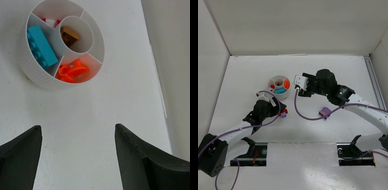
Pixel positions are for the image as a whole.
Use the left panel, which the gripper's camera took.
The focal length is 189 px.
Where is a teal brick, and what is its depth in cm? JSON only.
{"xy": [42, 47], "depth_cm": 29.0}
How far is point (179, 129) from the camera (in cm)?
58.8
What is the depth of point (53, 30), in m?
0.298
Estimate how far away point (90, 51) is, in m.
0.377
